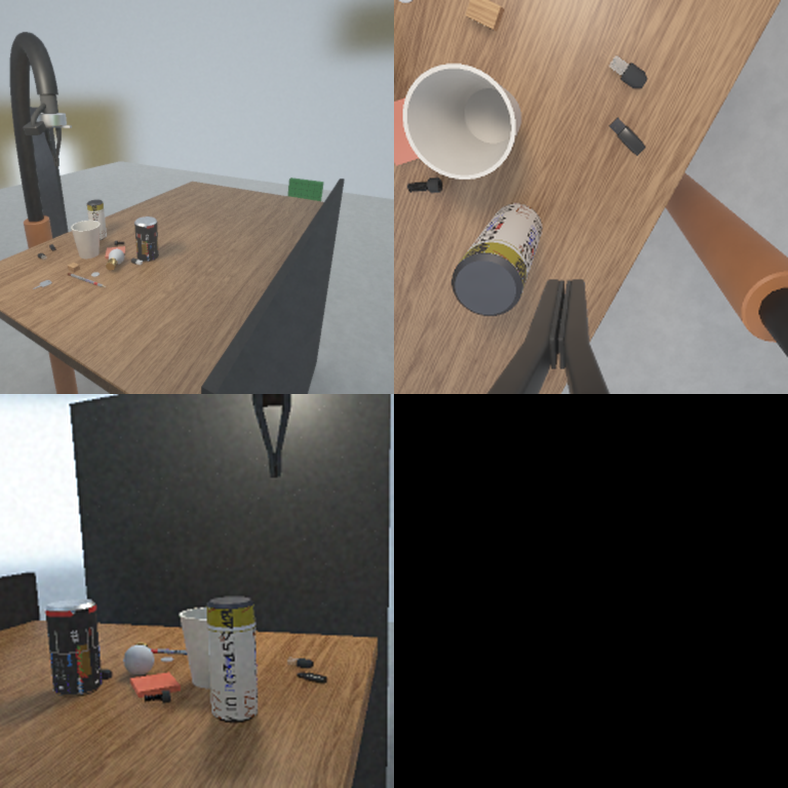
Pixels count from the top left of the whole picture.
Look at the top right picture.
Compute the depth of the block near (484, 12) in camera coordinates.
0.328 metres
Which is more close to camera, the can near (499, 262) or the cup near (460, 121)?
the can
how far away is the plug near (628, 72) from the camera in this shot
0.345 metres
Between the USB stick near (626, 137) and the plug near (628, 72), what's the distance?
0.059 metres
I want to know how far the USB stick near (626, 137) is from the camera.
0.364 metres
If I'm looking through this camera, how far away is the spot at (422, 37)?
0.346 metres
